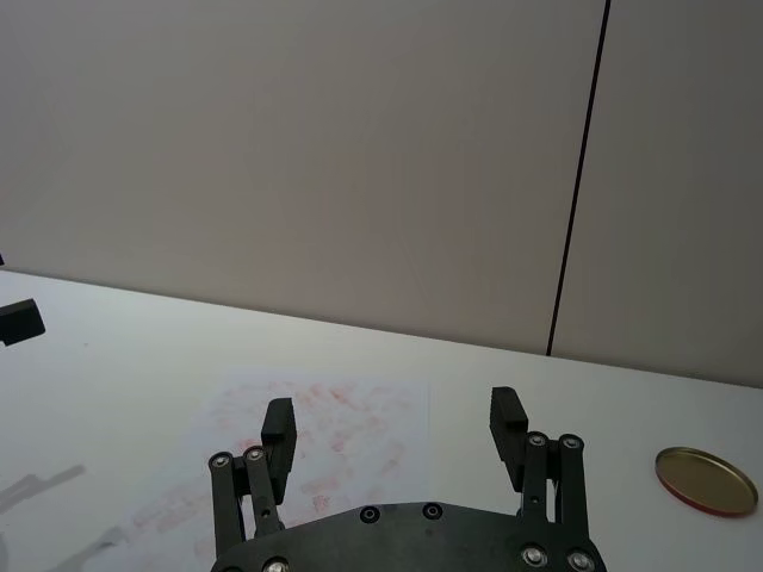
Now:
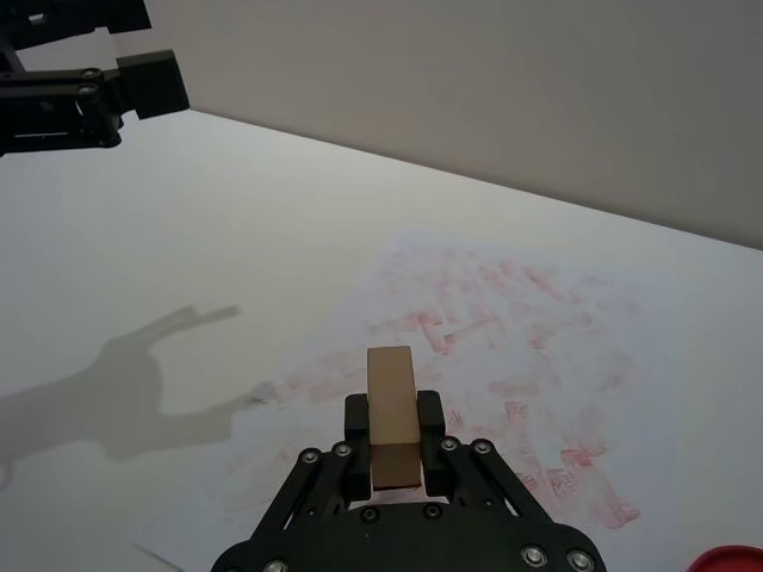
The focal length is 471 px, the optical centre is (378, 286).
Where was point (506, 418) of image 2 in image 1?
[314, 510]
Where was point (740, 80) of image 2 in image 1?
[448, 242]
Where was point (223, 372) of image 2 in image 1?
[72, 527]
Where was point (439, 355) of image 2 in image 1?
hidden
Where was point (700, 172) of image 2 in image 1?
[442, 299]
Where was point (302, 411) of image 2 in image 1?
[149, 543]
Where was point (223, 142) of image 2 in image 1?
[54, 304]
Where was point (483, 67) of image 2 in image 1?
[284, 234]
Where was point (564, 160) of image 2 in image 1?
[354, 297]
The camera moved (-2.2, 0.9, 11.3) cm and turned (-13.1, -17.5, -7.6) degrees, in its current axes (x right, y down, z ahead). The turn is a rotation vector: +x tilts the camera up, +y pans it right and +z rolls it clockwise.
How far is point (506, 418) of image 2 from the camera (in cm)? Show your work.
Same point in image 1: (314, 510)
Lens distortion: small
Corrected for the turn = (314, 510) rotated by (13.1, 17.5, 7.6) degrees = (438, 388)
Parallax in x = 438 - 506 = -68 px
Pixels from centre = 438 - 378 = 60 px
Depth = (focal length * move right - pixels from centre * move ahead) / parallax = (471 * (-2.2) - 60 * 11.3) / (-68) = (-1036.2 - 678) / (-68) = -1714.2 / (-68) = 25.2 cm
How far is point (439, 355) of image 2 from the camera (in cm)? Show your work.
Same point in image 1: hidden, so can't triangulate
Estimated depth: about 28.5 cm
